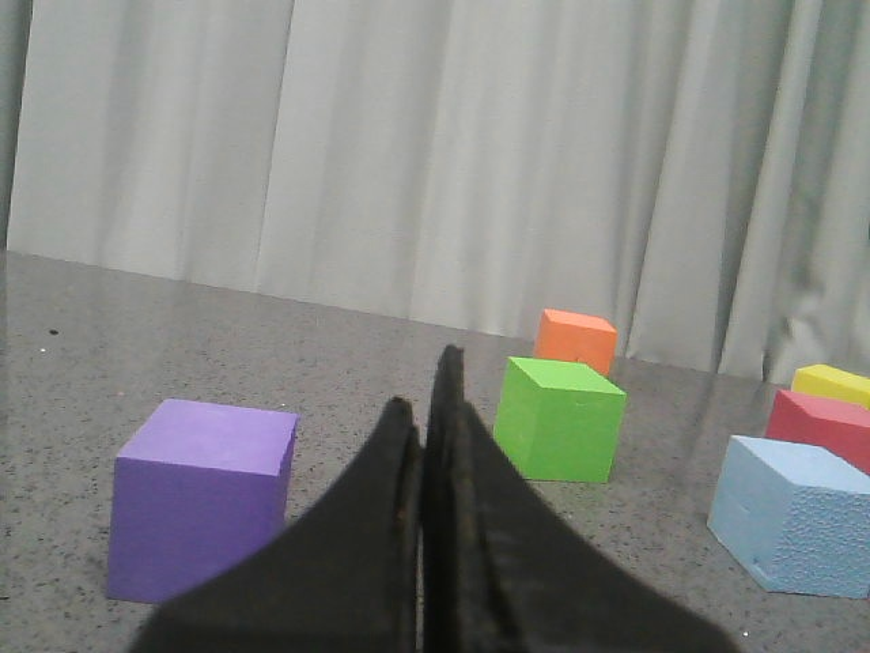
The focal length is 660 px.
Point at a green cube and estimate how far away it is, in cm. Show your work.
Location: (560, 408)
Endpoints: (497, 409), (617, 433)
Span in pixels = sqrt((617 - 497)^2 + (433 - 409)^2) = 122 px
Actual span ≈ 8.2 cm
Distance from the camera = focal length * actual span / span in pixels = 660 * 8.2 / 122 = 44.4 cm
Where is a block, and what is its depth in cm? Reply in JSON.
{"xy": [790, 510], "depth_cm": 33.6}
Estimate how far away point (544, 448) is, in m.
0.421
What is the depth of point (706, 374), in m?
0.775
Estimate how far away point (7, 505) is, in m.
0.305
